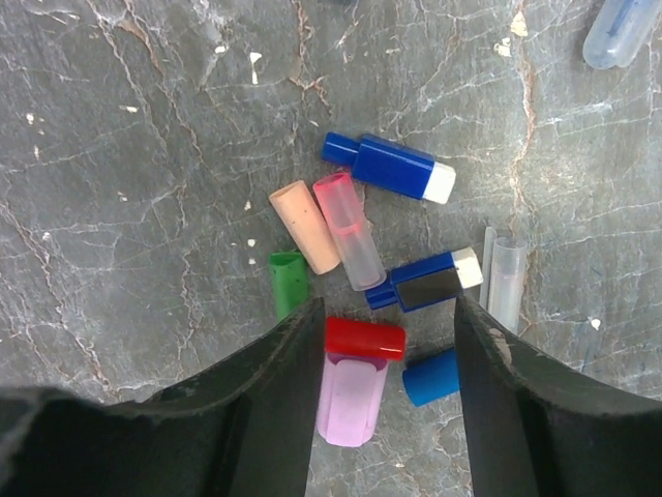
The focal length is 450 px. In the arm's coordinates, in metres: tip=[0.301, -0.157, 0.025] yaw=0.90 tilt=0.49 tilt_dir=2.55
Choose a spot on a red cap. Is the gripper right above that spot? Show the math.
Red cap: at (359, 339)
Going straight down, the gripper lands at: (390, 294)
Error right in the image ≈ -0.010 m
Error up in the image ≈ -0.016 m
Image right, in the arm's axes = (cos(yaw), sin(yaw)) = (cos(0.90), sin(0.90)) = (0.622, 0.783)
Image up, in the arm's axes = (-sin(yaw), cos(yaw)) = (-0.783, 0.622)
Move = error right · image right + error up · image up = -0.010 · (0.622, 0.783) + (-0.016) · (-0.783, 0.622) = (0.006, -0.018) m
Target = tip + move = (0.301, -0.157) + (0.006, -0.018) = (0.307, -0.175) m
Length of the move = √(0.006² + (-0.018)²) = 0.019 m
Lined up (within 0.02 m)? 0.019 < 0.02, so yes
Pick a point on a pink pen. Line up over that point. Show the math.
Pink pen: at (334, 188)
Going straight down, the gripper lands at: (390, 294)
Error right in the image ≈ -0.016 m
Error up in the image ≈ 0.038 m
Image right, in the arm's axes = (cos(yaw), sin(yaw)) = (cos(0.90), sin(0.90)) = (0.622, 0.783)
Image up, in the arm's axes = (-sin(yaw), cos(yaw)) = (-0.783, 0.622)
Move = error right · image right + error up · image up = -0.016 · (0.622, 0.783) + 0.038 · (-0.783, 0.622) = (-0.040, 0.011) m
Target = tip + move = (0.301, -0.157) + (-0.040, 0.011) = (0.261, -0.146) m
Length of the move = √((-0.040)² + 0.011²) = 0.041 m
Lined up before the move (within 0.02 m)? 0.041 ≥ 0.02, so no
